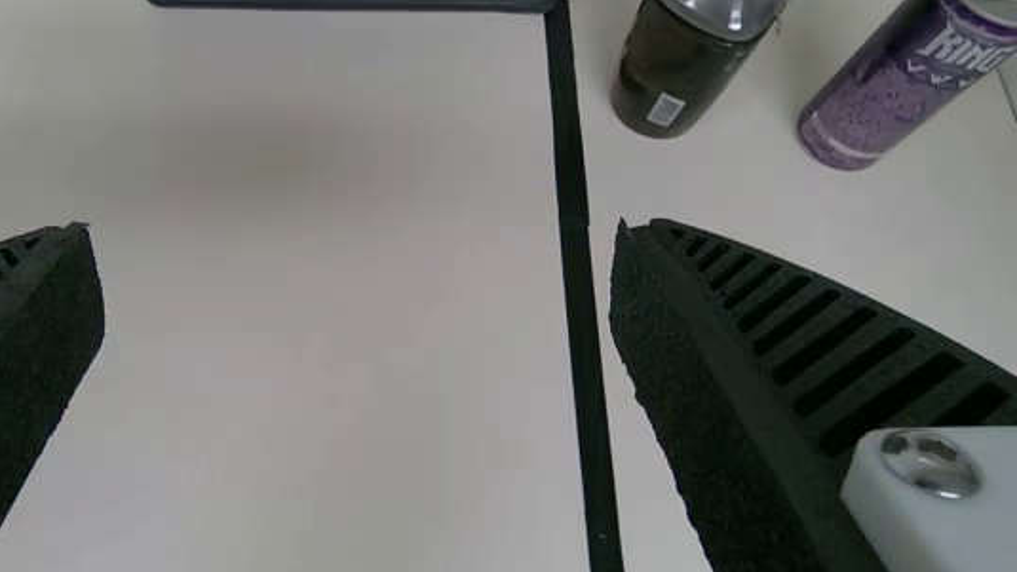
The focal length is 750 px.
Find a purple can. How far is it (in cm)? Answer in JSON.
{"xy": [951, 33], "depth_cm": 37.1}
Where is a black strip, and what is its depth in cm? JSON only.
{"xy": [563, 82], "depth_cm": 51.9}
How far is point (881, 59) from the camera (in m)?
0.41
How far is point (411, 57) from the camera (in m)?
0.53
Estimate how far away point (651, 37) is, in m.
0.43
